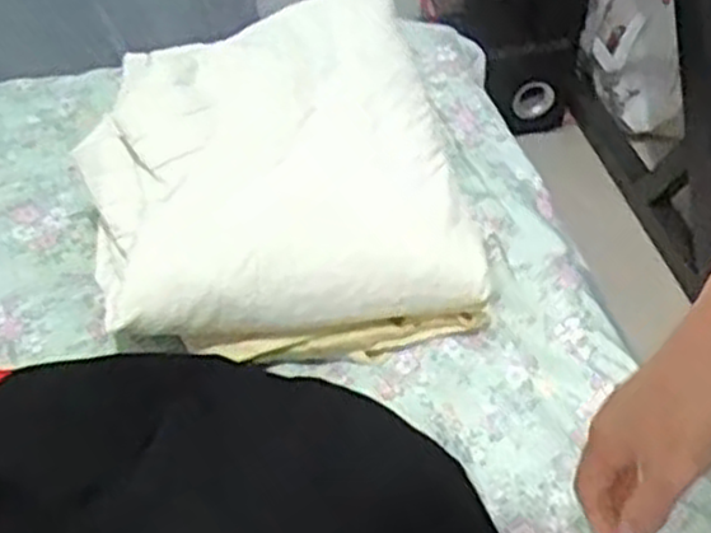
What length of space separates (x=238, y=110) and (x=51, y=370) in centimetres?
22.6

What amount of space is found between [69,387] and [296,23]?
13.46 inches

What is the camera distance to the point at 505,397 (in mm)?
719

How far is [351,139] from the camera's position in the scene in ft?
2.401

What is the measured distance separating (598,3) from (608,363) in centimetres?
106.2

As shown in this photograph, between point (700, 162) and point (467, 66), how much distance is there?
1.928 feet

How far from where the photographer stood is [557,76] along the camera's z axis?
1657mm

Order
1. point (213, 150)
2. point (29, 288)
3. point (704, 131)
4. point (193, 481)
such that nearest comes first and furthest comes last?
point (193, 481) < point (213, 150) < point (29, 288) < point (704, 131)

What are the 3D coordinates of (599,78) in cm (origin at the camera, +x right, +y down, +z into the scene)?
(41.3, -31.9, 165.3)

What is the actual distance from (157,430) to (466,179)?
34.7 centimetres

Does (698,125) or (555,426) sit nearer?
(555,426)

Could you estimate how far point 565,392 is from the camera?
713mm

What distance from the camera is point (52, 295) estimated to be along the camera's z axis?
0.796m

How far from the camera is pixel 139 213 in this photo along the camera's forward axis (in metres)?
0.708

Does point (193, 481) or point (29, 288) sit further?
point (29, 288)

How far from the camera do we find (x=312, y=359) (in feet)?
2.512

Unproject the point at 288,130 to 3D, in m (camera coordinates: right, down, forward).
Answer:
(-0.049, -0.098, 0.717)

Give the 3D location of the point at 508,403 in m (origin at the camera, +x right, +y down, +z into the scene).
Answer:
(0.110, 0.099, 0.716)

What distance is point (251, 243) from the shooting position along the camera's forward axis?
68.2cm

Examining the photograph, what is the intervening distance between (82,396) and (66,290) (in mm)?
143

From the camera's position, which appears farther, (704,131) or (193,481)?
(704,131)

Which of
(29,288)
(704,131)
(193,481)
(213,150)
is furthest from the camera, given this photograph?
(704,131)

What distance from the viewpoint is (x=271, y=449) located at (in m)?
0.657
